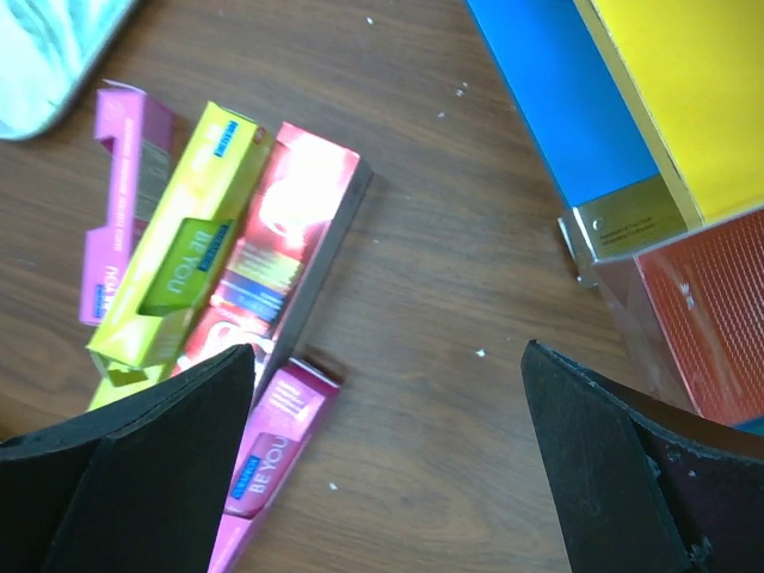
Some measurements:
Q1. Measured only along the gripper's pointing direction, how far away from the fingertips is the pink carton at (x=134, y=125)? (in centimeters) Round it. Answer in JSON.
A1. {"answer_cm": 20}

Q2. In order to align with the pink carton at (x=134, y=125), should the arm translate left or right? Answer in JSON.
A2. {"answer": "left"}

